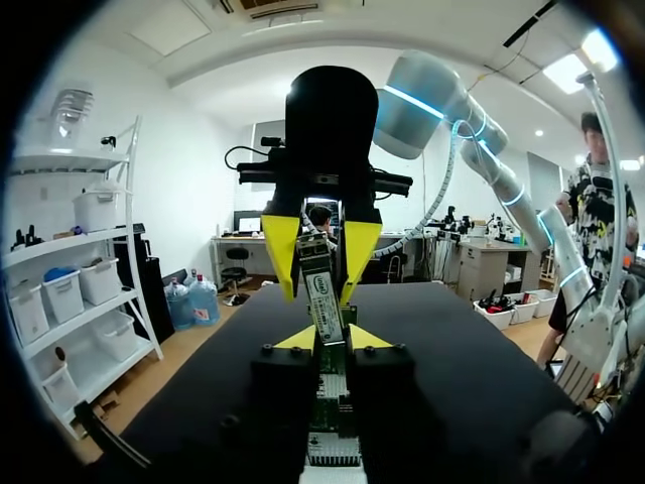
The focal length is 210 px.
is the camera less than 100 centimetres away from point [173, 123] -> no
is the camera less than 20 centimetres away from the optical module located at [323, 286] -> yes
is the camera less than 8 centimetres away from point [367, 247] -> no
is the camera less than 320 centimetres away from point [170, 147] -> yes
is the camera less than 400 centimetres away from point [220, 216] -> yes
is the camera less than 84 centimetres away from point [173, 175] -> no
